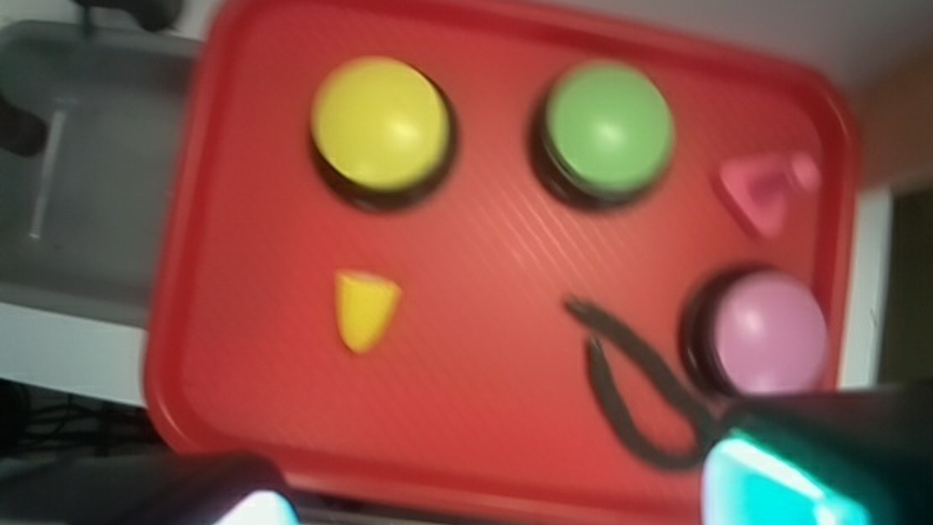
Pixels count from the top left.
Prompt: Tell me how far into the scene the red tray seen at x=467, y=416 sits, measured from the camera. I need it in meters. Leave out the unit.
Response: 0.332

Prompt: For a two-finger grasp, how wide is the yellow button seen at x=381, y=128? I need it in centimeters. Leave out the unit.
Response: 7.6

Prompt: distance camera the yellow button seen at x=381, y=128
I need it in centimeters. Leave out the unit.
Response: 30.1

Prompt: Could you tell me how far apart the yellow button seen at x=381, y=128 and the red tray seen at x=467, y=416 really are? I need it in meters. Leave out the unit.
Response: 0.173

